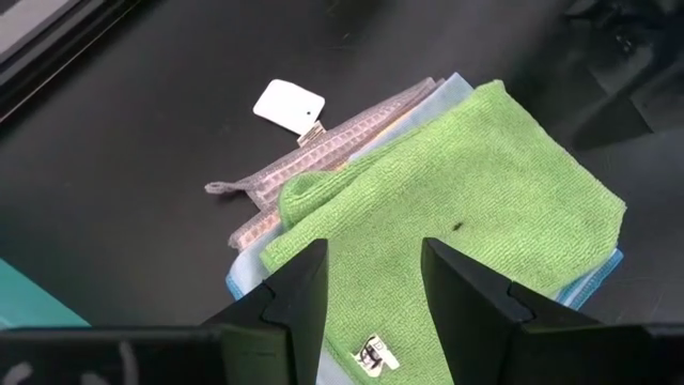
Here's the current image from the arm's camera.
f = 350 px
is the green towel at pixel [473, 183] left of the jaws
no
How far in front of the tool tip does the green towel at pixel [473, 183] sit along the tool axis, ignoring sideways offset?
about 12.0 centimeters
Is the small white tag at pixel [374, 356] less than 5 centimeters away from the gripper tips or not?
no
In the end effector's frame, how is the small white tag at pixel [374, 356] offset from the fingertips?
right 0.6 centimeters, down 9.4 centimeters, forward 5.3 centimeters
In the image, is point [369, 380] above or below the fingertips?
below
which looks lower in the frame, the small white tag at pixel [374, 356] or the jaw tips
the small white tag at pixel [374, 356]
